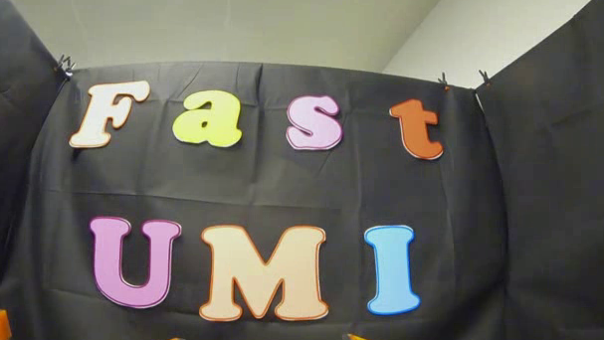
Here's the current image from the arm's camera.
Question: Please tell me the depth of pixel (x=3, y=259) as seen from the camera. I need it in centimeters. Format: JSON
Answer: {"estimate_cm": 31.5}

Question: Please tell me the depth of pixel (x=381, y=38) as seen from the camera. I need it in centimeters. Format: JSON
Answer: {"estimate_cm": 122.0}

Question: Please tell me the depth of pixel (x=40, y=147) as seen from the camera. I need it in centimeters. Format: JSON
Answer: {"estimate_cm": 40.0}

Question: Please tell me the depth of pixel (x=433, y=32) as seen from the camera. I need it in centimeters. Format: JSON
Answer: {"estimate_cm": 102.1}

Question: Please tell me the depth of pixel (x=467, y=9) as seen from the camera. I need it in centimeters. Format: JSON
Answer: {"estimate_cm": 82.9}

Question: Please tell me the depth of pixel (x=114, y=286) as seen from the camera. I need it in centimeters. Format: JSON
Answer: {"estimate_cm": 37.6}

